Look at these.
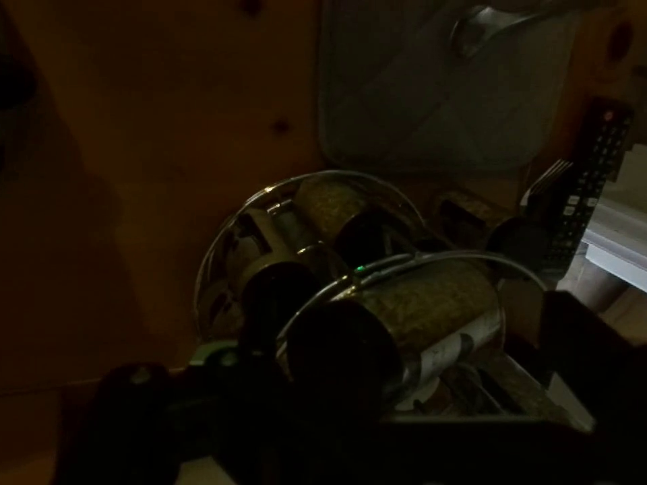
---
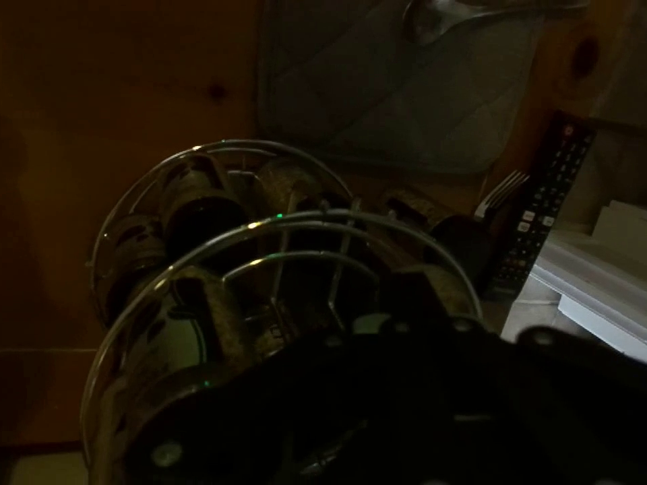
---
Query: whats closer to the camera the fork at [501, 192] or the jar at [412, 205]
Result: The jar.
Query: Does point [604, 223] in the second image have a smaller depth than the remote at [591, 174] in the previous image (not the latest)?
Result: No.
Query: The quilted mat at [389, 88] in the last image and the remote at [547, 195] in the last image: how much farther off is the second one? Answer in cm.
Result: 7.1 centimetres.
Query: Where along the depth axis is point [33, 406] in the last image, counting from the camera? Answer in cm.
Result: 34.9 centimetres.
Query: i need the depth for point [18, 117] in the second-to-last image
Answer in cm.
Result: 27.3 centimetres.
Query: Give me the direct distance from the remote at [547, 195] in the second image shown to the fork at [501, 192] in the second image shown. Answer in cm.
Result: 3.7 centimetres.
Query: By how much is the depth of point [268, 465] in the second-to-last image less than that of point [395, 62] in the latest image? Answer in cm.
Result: 23.9 centimetres.
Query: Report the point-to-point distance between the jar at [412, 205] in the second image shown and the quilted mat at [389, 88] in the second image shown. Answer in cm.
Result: 8.2 centimetres.
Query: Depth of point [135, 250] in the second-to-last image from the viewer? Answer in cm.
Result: 33.1 centimetres.
